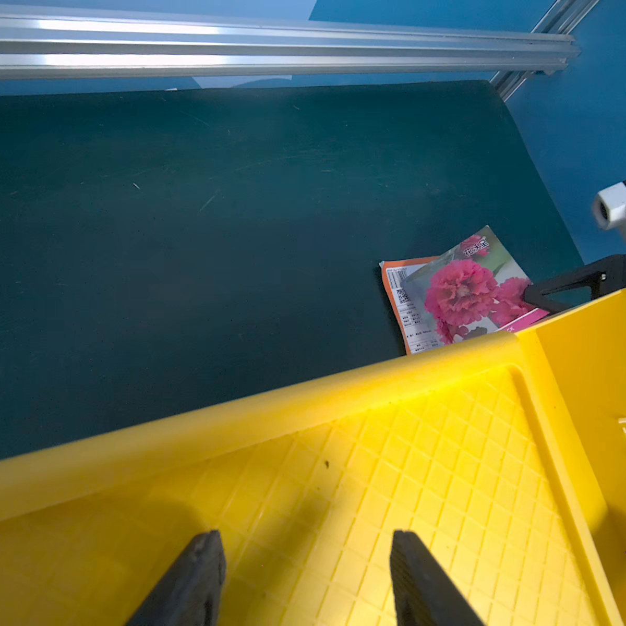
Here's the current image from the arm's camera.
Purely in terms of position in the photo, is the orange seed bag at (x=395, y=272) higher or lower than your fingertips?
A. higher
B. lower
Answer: A
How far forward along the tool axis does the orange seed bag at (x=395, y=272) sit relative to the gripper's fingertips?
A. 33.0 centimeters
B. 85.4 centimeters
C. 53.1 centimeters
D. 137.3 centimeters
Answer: A
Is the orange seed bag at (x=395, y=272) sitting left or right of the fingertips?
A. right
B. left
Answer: A
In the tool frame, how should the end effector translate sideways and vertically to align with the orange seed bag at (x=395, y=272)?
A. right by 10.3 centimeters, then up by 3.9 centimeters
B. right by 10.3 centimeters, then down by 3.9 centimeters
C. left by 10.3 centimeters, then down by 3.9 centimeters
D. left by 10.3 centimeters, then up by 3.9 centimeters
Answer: B
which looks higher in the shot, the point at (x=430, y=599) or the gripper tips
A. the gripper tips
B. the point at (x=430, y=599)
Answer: A
